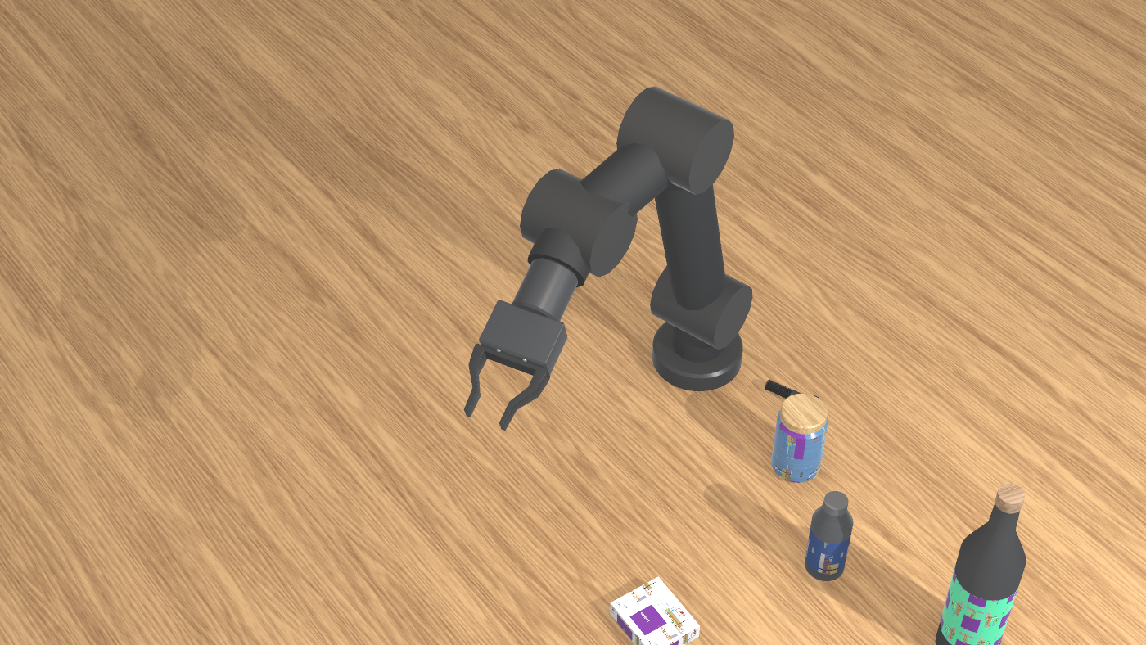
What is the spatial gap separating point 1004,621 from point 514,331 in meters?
0.679

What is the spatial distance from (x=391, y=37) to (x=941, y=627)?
147.7 cm

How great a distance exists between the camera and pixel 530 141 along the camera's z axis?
2.809 meters

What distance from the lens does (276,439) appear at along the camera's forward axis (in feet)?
7.742

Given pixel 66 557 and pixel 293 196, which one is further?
pixel 293 196

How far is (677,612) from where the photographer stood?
2.132 m

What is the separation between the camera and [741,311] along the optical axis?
7.788 feet

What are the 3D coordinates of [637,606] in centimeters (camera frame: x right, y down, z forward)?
(8.0, 35.5, 213.8)

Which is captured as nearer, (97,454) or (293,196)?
(97,454)

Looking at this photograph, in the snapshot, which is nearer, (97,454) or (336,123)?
(97,454)

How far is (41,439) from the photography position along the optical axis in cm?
235.7

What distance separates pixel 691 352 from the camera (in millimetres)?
2405

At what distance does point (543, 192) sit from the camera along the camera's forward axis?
206.0 centimetres

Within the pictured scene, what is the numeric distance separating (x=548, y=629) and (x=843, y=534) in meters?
0.386

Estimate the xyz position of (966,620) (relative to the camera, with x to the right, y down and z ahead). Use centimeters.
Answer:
(46.7, 35.5, 203.7)

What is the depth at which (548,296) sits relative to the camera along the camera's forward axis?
2.019 metres

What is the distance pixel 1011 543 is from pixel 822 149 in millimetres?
1003
